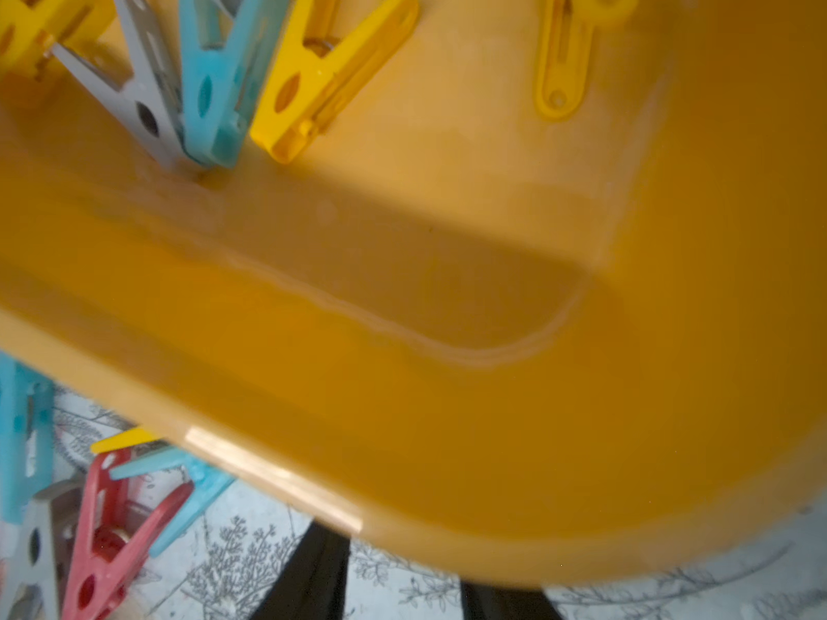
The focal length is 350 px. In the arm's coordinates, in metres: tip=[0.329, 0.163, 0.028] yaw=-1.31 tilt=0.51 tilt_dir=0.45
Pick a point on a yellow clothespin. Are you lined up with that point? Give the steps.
Yellow clothespin: at (320, 72)
Where the gripper would land: (410, 482)
Offset right in the picture ≈ -0.024 m
Offset up in the picture ≈ 0.112 m
Picture right, in the arm's axes = (cos(yaw), sin(yaw)) = (cos(-1.31), sin(-1.31)) = (0.258, -0.966)
Picture up, in the arm's axes = (-sin(yaw), cos(yaw)) = (0.966, 0.258)
Move = offset right × picture right + offset up × picture up = -0.024 × (0.258, -0.966) + 0.112 × (0.966, 0.258) = (0.102, 0.052) m
Target = tip + move = (0.329, 0.163) + (0.102, 0.052) = (0.431, 0.215) m
Length of the move = √(0.102² + 0.052²) = 0.114 m
Lined up (within 0.02 m)? 0.114 ≥ 0.02, so no
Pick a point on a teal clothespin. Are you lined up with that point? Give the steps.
Teal clothespin: at (210, 479)
Where the gripper would land: (410, 482)
Offset right in the picture ≈ -0.064 m
Offset up in the picture ≈ 0.000 m
Picture right, in the arm's axes = (cos(yaw), sin(yaw)) = (cos(-1.31), sin(-1.31)) = (0.258, -0.966)
Picture up, in the arm's axes = (-sin(yaw), cos(yaw)) = (0.966, 0.258)
Move = offset right × picture right + offset up × picture up = -0.064 × (0.258, -0.966) + 0.000 × (0.966, 0.258) = (-0.017, 0.062) m
Target = tip + move = (0.329, 0.163) + (-0.017, 0.062) = (0.312, 0.225) m
Length of the move = √((-0.017)² + 0.062²) = 0.064 m
Lined up (within 0.02 m)? 0.064 ≥ 0.02, so no
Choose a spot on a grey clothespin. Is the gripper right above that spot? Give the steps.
Grey clothespin: at (41, 560)
Where the gripper would land: (410, 482)
Offset right in the picture ≈ -0.121 m
Offset up in the picture ≈ -0.026 m
Picture right, in the arm's axes = (cos(yaw), sin(yaw)) = (cos(-1.31), sin(-1.31)) = (0.258, -0.966)
Picture up, in the arm's axes = (-sin(yaw), cos(yaw)) = (0.966, 0.258)
Move = offset right × picture right + offset up × picture up = -0.121 × (0.258, -0.966) + (-0.026) × (0.966, 0.258) = (-0.056, 0.110) m
Target = tip + move = (0.329, 0.163) + (-0.056, 0.110) = (0.273, 0.273) m
Length of the move = √((-0.056)² + 0.110²) = 0.123 m
Lined up (within 0.02 m)? 0.123 ≥ 0.02, so no
